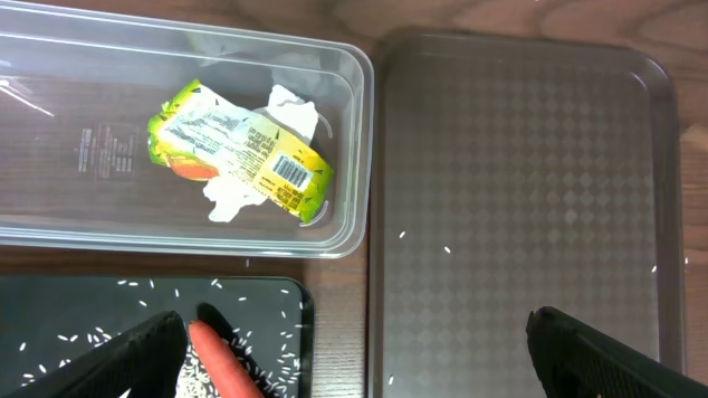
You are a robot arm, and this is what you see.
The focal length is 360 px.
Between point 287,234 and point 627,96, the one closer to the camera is point 287,234.
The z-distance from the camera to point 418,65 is 13 in.
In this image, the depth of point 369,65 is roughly 9 in.
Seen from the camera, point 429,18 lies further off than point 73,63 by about 2 in.
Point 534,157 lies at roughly 13 in from the camera.
